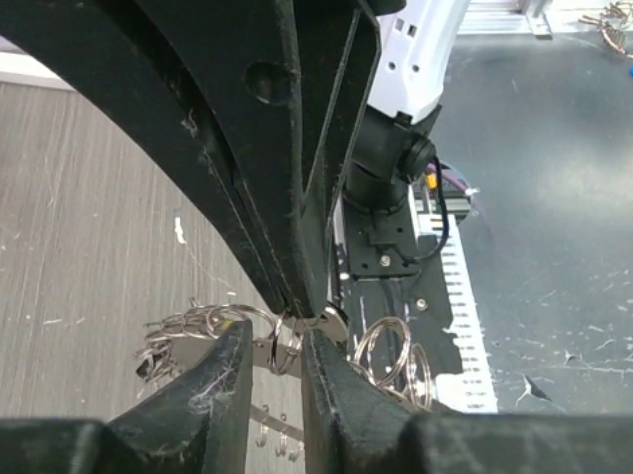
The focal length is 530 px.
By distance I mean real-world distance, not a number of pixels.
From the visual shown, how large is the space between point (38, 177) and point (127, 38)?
554mm

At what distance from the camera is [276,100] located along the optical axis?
0.092 m

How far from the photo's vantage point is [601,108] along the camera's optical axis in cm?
65.9

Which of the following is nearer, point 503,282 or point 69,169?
point 503,282

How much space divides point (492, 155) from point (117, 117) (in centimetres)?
56.8

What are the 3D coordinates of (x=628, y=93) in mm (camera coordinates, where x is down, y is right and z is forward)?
(-174, 379, 675)

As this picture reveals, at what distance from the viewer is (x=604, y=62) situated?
70.2 centimetres

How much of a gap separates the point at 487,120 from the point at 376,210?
0.201 m

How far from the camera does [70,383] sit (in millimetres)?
446

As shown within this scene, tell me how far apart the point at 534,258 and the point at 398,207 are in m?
0.145

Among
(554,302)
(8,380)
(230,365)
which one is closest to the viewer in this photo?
(230,365)

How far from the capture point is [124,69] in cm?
8.6

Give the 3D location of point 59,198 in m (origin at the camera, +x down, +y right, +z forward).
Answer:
(-0.042, -0.274, 0.547)

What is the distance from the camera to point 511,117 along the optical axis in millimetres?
644

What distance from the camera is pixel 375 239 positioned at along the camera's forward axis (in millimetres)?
532

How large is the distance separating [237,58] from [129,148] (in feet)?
1.795

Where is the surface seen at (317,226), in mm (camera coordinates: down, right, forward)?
(-3, 0, 138)

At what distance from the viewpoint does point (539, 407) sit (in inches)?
18.19

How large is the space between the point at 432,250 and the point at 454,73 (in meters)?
0.265

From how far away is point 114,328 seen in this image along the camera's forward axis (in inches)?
18.72

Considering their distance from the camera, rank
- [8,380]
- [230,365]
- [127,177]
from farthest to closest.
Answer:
[127,177] → [8,380] → [230,365]

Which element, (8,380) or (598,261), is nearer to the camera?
(8,380)

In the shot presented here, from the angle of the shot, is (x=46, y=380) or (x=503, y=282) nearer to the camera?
(x=46, y=380)
